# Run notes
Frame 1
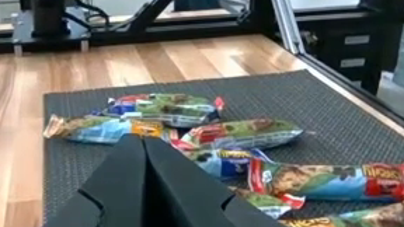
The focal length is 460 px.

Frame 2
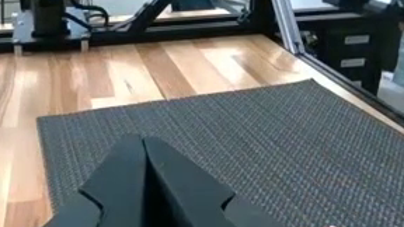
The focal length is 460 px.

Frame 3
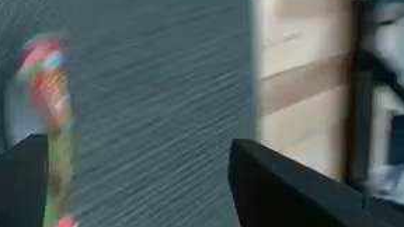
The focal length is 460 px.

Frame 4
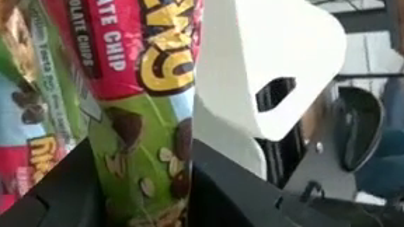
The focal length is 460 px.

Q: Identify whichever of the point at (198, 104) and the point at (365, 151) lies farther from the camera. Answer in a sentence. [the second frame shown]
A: Looking at the point at (198, 104) and the point at (365, 151), the one further back is the point at (198, 104).
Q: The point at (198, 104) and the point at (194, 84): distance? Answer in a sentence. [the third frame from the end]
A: From the point at (198, 104) to the point at (194, 84) it is 65 mm.
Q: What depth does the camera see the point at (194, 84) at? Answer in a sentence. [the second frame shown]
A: From where the picture was taken, the point at (194, 84) is about 611 mm away.
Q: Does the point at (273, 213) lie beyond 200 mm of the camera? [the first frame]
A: yes
